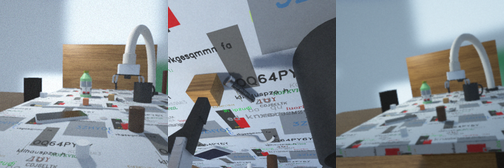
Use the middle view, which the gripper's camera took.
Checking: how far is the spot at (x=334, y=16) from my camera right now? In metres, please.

0.106 metres

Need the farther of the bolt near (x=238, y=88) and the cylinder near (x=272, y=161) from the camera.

The cylinder

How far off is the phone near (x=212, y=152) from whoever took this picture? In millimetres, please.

405 millimetres

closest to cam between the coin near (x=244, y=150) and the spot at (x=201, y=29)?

The spot at (x=201, y=29)

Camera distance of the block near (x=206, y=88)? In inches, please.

5.6 inches

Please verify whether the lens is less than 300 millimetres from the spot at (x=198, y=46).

Yes

